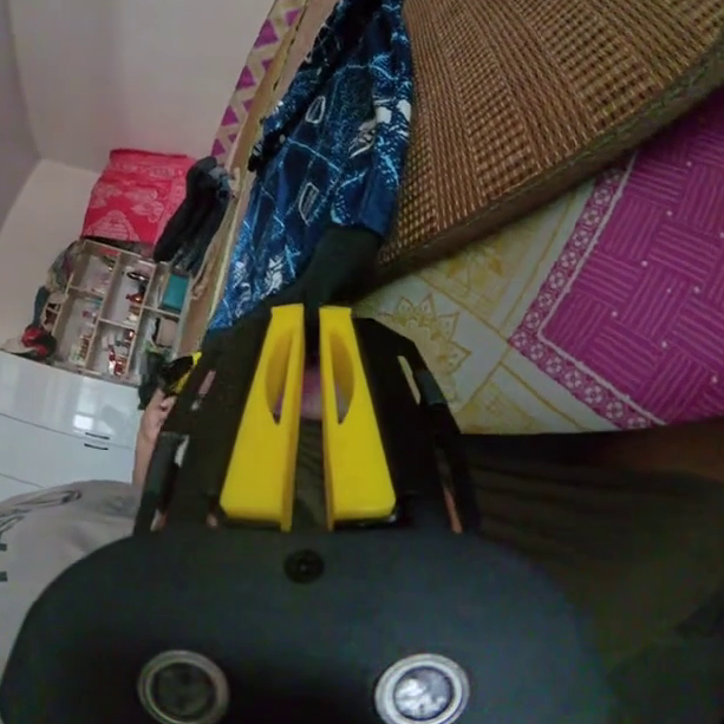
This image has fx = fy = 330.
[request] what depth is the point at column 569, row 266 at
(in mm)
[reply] 112 millimetres
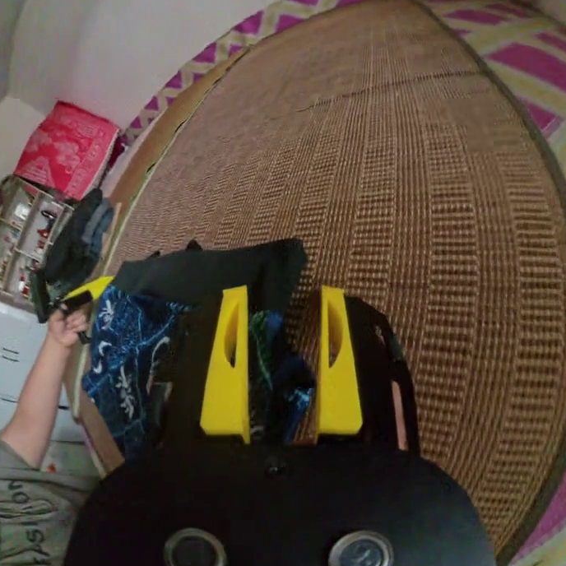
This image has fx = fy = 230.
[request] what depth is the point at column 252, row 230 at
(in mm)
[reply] 272 millimetres
